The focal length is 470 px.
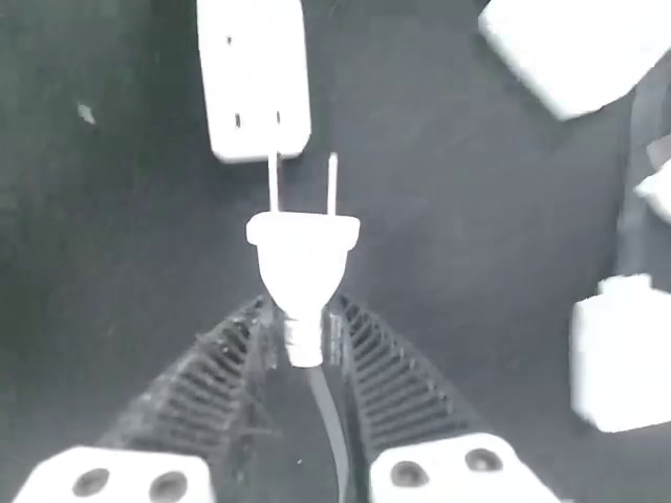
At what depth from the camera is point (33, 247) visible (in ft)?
0.544

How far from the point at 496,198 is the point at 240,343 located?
0.119 meters

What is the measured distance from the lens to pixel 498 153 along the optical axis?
0.588ft

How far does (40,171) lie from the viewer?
0.532 ft

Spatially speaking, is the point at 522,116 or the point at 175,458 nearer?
the point at 175,458

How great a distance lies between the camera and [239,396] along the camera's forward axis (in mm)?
91

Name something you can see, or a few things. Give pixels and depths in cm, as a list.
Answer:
- white two-prong plug [304,246]: 11.3 cm
- white outlet socket [258,79]: 14.7 cm

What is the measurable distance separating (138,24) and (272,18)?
0.048 metres

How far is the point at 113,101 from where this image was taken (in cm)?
16.1

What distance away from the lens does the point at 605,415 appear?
0.180m

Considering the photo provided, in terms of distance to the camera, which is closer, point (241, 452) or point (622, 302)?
point (241, 452)

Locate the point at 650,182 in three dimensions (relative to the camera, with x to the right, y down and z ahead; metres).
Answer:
(0.122, -0.024, 0.183)

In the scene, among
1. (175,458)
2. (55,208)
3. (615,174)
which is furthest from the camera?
(615,174)

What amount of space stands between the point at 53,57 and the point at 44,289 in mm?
79

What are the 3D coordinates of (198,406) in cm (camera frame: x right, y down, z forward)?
(-2.4, 3.0, 8.8)

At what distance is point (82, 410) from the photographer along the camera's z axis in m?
0.176

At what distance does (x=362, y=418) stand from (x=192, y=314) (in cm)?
10.6

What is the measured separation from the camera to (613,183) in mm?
186
